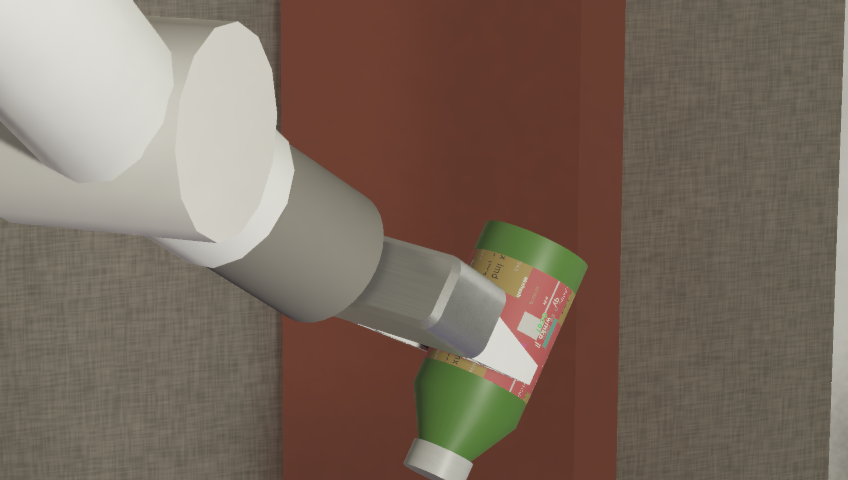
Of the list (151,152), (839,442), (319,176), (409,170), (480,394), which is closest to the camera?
(151,152)

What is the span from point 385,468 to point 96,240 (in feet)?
1.665

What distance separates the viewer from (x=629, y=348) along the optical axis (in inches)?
171.63

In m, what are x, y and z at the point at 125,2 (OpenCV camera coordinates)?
(-0.109, -0.087, 1.061)

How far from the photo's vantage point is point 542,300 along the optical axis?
1348 mm

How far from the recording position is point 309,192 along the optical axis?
48.02 inches

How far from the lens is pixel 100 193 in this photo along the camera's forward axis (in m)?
1.142

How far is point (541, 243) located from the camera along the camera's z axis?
1.349m

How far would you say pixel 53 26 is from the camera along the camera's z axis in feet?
3.264

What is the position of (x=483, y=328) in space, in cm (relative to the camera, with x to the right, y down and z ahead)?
(2.6, 3.8, 125.0)

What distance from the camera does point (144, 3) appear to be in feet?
13.007

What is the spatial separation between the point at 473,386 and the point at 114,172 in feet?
0.883

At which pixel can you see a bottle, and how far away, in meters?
(479, 393), 1.336 meters

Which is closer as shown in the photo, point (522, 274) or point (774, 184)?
point (522, 274)

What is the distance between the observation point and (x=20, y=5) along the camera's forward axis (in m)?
0.966

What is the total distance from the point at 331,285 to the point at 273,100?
9.3cm

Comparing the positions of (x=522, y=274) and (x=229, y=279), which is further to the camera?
(x=522, y=274)

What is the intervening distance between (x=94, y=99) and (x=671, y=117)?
329.1 centimetres
